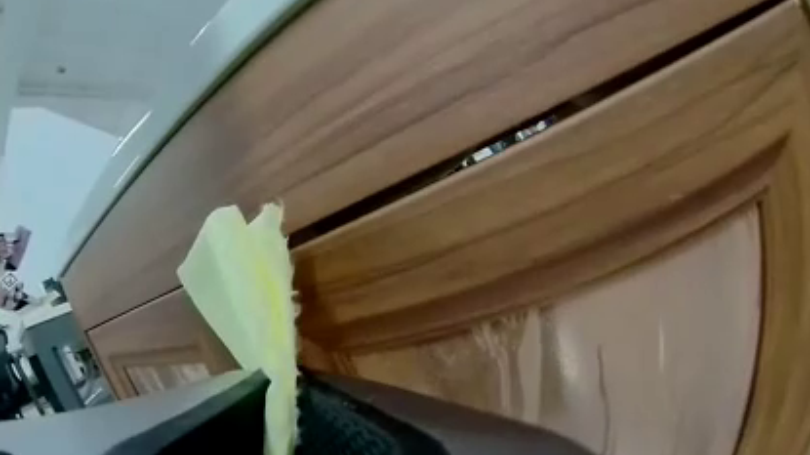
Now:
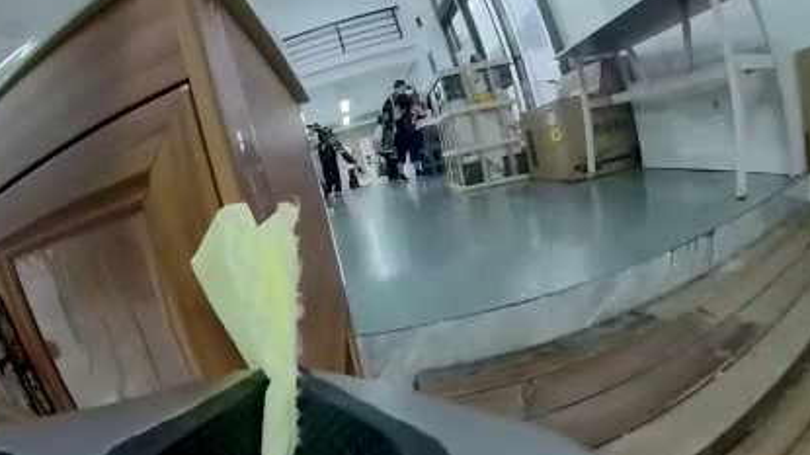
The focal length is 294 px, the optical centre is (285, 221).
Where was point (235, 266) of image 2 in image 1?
moved
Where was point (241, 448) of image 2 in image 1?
on the gripper
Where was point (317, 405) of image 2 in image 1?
on the gripper
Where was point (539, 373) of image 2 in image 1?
out of view
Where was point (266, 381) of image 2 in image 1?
on the gripper
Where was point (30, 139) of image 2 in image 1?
[496, 69]
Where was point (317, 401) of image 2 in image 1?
on the gripper
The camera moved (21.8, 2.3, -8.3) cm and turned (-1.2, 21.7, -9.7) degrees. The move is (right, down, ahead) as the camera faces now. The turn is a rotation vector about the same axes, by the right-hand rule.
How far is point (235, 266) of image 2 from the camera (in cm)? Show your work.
In image 1: it moved, so can't triangulate
Estimated depth ~ 9.9 cm
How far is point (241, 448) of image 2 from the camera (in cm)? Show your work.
In image 1: it moves with the camera, so can't triangulate
Estimated depth ~ 7.7 cm
